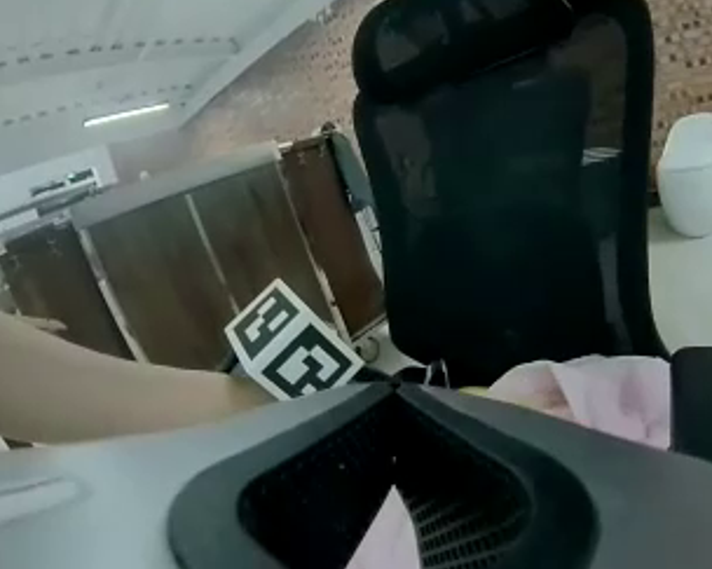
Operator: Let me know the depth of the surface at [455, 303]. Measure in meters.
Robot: 0.57
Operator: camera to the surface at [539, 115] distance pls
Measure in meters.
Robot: 0.38
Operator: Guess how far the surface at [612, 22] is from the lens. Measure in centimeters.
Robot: 28
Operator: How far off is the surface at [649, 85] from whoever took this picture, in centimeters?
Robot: 28
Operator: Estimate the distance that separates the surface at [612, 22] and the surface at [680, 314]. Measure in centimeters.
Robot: 146
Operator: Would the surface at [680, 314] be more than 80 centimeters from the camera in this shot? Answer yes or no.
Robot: yes
